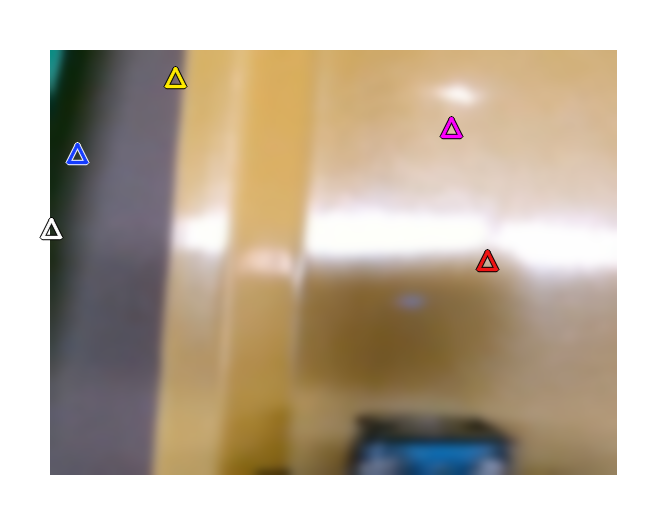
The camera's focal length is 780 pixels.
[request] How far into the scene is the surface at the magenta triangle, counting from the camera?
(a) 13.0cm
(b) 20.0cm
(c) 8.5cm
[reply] (b) 20.0cm
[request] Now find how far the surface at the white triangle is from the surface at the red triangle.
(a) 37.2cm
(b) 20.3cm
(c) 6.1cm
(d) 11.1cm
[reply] (d) 11.1cm
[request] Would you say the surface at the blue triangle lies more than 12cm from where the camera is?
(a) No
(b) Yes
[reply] (b) Yes
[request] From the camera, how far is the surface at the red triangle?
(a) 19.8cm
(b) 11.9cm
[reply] (a) 19.8cm
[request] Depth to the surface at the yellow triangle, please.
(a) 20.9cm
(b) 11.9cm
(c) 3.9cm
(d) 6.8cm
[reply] (a) 20.9cm
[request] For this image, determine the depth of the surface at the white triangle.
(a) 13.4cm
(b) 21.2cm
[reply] (b) 21.2cm
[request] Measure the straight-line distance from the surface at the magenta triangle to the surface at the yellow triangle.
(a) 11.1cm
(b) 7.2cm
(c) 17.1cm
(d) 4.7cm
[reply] (b) 7.2cm
